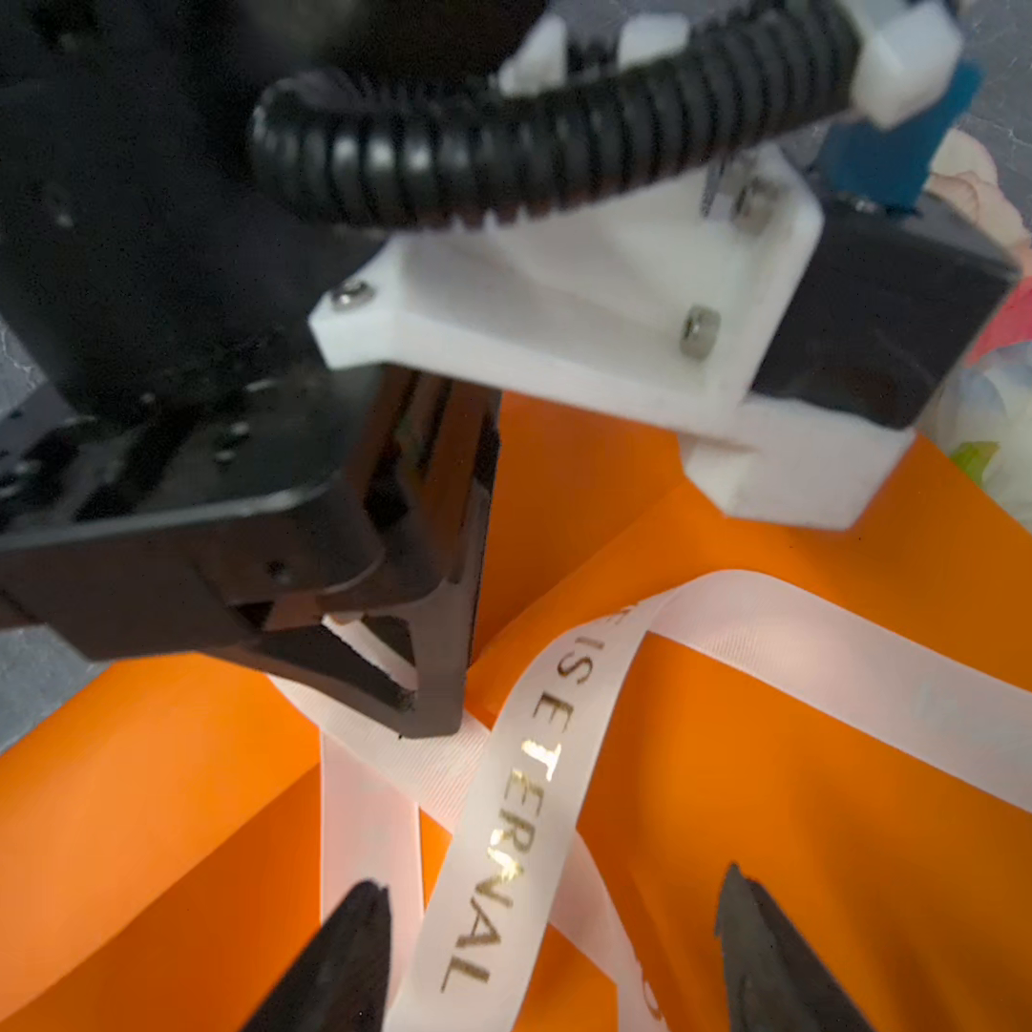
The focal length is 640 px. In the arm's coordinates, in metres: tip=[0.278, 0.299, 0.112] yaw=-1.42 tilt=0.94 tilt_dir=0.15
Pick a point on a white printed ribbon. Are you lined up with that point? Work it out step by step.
White printed ribbon: at (521, 812)
Where the gripper would land if it went straight down: (548, 916)
Offset right in the image: about -0.006 m
Offset up in the image: about 0.019 m
Image right, in the arm's axes = (cos(yaw), sin(yaw)) = (cos(-1.42), sin(-1.42)) = (0.150, -0.989)
Image up, in the arm's axes = (-sin(yaw), cos(yaw)) = (0.989, 0.150)
Move = offset right * image right + offset up * image up = -0.006 * (0.150, -0.989) + 0.019 * (0.989, 0.150) = (0.018, 0.009) m
Target = tip + move = (0.278, 0.299) + (0.018, 0.009) = (0.296, 0.308) m
Length of the move = sqrt(0.018^2 + 0.009^2) = 0.02012 m
Lined up (within 0.02 m)? 0.02012 >= 0.02, so no
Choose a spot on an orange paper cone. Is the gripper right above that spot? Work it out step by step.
Orange paper cone: at (967, 943)
Where the gripper would land if it went straight down: (548, 916)
Offset right in the image: about 0.091 m
Offset up in the image: about -0.007 m
Image right, in the arm's axes = (cos(yaw), sin(yaw)) = (cos(-1.42), sin(-1.42)) = (0.150, -0.989)
Image up, in the arm's axes = (-sin(yaw), cos(yaw)) = (0.989, 0.150)
Move = offset right * image right + offset up * image up = 0.091 * (0.150, -0.989) + (-0.007) * (0.989, 0.150) = (0.007, -0.091) m
Target = tip + move = (0.278, 0.299) + (0.007, -0.091) = (0.285, 0.208) m
Length of the move = sqrt(0.007^2 + (-0.091)^2) = 0.091 m
Lined up (within 0.02 m)? 0.091 >= 0.02, so no
